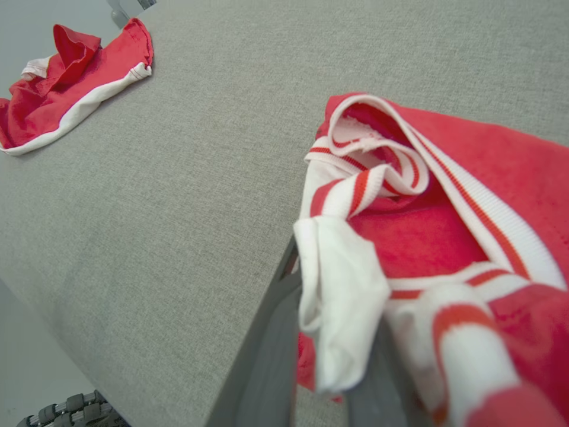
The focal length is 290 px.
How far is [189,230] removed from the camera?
0.717 ft

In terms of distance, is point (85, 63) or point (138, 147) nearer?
point (138, 147)

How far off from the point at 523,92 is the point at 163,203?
0.270 metres

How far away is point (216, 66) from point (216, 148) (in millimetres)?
118

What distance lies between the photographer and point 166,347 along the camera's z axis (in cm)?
19.4

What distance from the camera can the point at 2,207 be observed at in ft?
1.130

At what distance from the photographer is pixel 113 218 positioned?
0.846 ft

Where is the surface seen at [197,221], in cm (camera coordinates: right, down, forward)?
(-6.4, 0.6, 21.9)

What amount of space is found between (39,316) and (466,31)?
1.422ft

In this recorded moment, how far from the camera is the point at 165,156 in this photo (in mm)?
263

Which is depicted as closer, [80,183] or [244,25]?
[80,183]

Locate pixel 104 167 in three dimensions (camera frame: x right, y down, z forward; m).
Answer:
(-0.175, -0.045, 0.294)

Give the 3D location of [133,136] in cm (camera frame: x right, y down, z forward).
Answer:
(-14.8, -7.6, 29.6)

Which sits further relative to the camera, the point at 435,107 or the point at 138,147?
the point at 138,147

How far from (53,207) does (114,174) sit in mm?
79

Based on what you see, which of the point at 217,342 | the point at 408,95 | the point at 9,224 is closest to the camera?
the point at 217,342

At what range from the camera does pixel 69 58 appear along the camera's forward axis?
423mm

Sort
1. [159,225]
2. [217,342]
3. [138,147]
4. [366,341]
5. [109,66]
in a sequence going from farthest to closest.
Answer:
[109,66], [138,147], [159,225], [217,342], [366,341]

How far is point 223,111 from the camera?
26.4 cm

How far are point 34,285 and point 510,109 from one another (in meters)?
0.407

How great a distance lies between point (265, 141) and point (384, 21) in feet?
0.542

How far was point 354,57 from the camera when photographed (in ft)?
0.800

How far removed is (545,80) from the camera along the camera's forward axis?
177 mm
